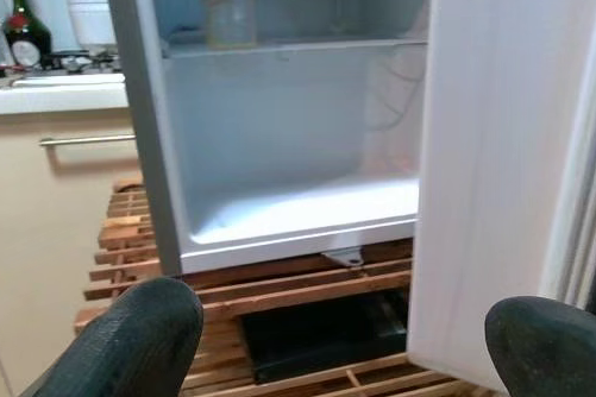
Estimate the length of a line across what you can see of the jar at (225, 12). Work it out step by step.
Physical size ≈ 5.0 cm
Opposite edges: (206, 13), (254, 12)
Size in pixels = √((254 - 206)² + (13 - 12)²) = 48 px
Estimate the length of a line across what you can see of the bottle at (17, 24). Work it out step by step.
Physical size ≈ 7.1 cm
Opposite edges: (5, 31), (35, 16)
Size in pixels = √((35 - 5)² + (31 - 16)²) = 34 px
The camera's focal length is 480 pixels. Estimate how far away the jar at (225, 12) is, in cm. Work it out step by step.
Depth = focal length × physical size / size in pixels = 480 × 5.0 / 48 = 50.0 cm
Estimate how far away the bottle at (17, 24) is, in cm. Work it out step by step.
Depth = focal length × physical size / size in pixels = 480 × 7.1 / 34 = 100.2 cm
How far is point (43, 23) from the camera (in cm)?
107.9
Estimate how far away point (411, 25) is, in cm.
65.7
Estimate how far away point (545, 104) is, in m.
0.210
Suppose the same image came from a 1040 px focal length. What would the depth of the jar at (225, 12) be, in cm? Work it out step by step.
Depth = focal length × physical size / size in pixels = 1040 × 5.0 / 48 = 108.3 cm
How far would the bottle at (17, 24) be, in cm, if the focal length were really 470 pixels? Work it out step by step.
Depth = focal length × physical size / size in pixels = 470 × 7.1 / 34 = 98.1 cm
